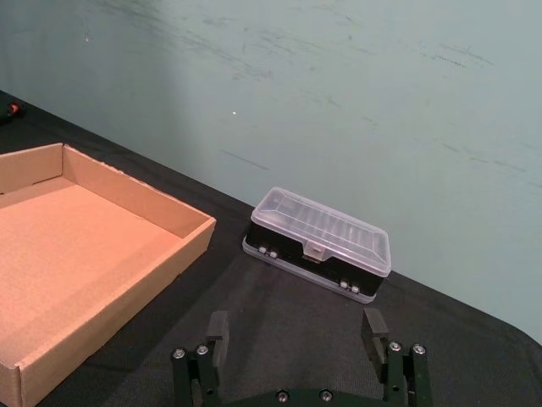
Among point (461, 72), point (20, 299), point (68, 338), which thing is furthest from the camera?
point (461, 72)

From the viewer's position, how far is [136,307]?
25.4 centimetres

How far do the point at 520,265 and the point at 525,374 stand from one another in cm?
34.4

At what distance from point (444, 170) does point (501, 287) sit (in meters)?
0.270

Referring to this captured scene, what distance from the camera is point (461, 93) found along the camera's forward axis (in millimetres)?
568

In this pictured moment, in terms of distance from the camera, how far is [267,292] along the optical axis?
33.7 cm

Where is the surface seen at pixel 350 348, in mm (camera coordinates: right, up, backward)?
(74, -133, -308)

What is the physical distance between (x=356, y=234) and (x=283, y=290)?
0.114m

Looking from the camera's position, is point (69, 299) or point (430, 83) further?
point (430, 83)

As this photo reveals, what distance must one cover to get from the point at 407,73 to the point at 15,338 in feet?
2.087

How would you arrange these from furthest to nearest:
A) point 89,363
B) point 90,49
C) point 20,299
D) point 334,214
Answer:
point 90,49 > point 334,214 > point 20,299 > point 89,363

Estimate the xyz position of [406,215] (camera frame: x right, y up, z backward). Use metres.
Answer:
(0.276, -0.023, -0.674)

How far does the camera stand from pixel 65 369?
195 millimetres

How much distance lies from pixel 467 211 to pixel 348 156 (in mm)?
249

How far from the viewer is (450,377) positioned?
320 mm

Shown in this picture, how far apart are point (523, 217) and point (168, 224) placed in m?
0.621

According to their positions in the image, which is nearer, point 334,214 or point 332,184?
point 334,214

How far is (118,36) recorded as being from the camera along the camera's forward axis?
74.6 centimetres

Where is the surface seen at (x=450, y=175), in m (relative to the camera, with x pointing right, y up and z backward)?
(0.337, 0.053, -0.620)

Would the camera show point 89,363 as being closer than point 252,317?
Yes

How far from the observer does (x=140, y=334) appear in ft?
0.806

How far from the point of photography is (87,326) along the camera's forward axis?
0.643ft

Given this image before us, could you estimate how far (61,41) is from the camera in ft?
2.624
